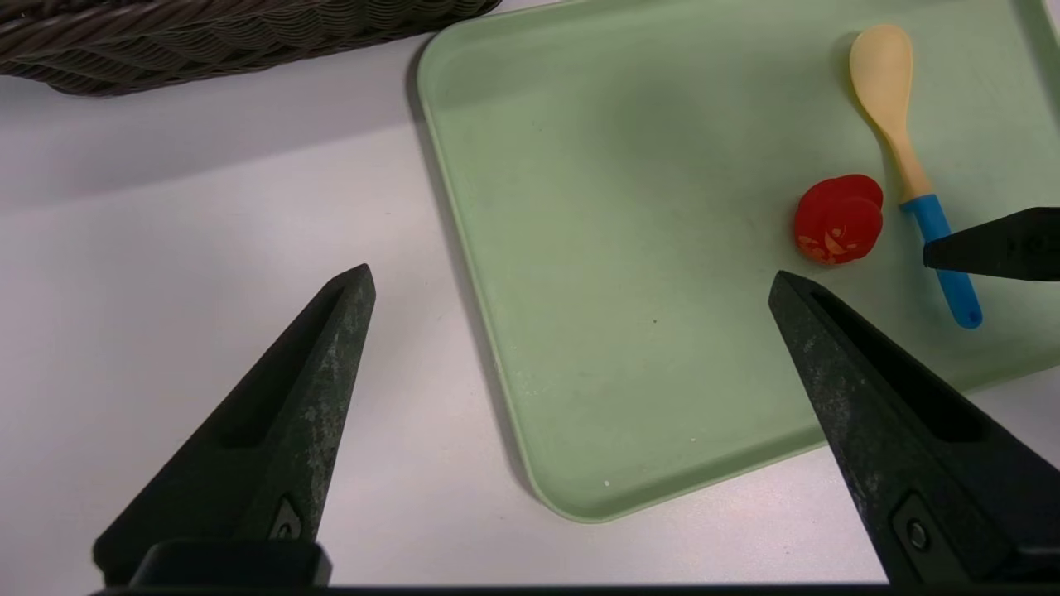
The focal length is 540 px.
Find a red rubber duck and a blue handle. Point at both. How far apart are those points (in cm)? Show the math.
Red rubber duck: pixel (840, 205), depth ~ 27.4 cm
Blue handle: pixel (925, 208), depth ~ 29.5 cm
Gap in the image plane ~ 6.0 cm
Depth gap = 29.5 - 27.4 = 2.1 cm
Distance = sqrt(gap in the image plane**2 + depth gap**2) = sqrt(6.0**2 + 2.1**2) = 6.4 cm
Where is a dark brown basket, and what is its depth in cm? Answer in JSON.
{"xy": [149, 59], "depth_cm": 23.3}
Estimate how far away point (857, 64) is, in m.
0.312
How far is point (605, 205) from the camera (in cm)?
29.0
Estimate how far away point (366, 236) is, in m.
0.276
